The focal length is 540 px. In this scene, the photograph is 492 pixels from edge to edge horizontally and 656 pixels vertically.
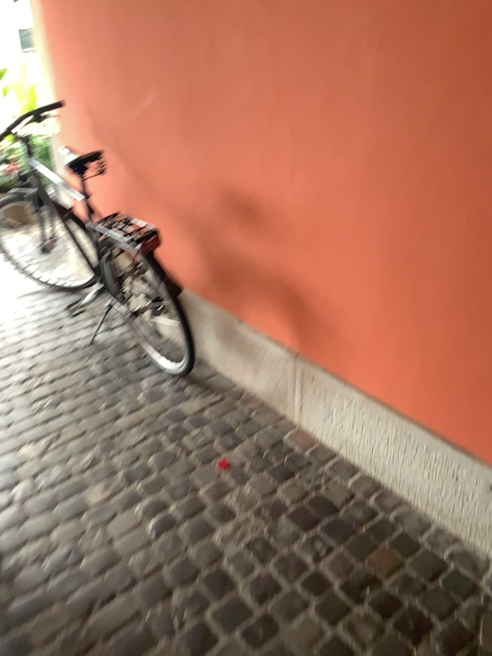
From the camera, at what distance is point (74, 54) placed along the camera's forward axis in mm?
2650

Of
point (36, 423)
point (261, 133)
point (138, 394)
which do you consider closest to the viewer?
point (261, 133)

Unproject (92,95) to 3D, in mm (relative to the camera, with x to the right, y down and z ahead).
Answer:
(-742, -1098, 2643)

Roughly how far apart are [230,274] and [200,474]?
806 millimetres

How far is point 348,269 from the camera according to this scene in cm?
174

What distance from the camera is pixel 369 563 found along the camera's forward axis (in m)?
1.66

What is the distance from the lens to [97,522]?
71.8 inches

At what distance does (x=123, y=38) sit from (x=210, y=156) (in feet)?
2.29

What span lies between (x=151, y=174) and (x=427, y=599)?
1976 millimetres

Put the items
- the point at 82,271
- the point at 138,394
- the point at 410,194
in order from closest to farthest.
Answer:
1. the point at 410,194
2. the point at 138,394
3. the point at 82,271

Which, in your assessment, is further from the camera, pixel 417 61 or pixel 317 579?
pixel 317 579

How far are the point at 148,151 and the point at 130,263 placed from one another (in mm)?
509

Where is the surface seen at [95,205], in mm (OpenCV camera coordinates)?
(-793, -612, 2873)

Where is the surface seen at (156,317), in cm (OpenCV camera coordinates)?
(-39, -1, 237)

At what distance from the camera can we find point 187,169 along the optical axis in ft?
7.38

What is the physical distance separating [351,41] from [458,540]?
4.96 ft

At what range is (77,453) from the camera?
6.99ft

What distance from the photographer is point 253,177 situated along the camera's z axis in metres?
1.95

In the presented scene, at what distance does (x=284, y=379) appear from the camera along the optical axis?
7.13 ft

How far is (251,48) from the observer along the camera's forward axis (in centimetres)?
176

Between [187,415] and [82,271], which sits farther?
[82,271]

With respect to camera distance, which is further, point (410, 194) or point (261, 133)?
point (261, 133)

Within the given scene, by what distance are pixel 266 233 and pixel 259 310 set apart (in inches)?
13.2
